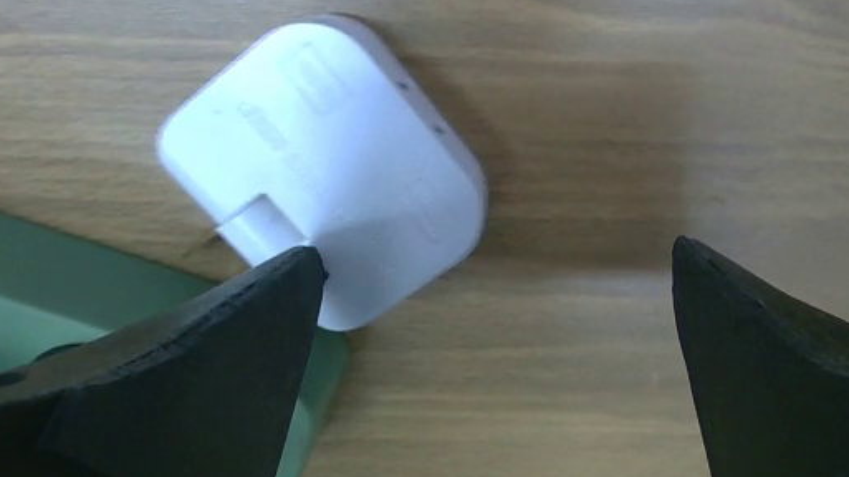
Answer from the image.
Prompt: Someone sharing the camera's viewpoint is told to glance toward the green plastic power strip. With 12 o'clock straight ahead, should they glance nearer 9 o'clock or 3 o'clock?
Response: 9 o'clock.

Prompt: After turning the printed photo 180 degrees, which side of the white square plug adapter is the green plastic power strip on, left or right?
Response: Right.

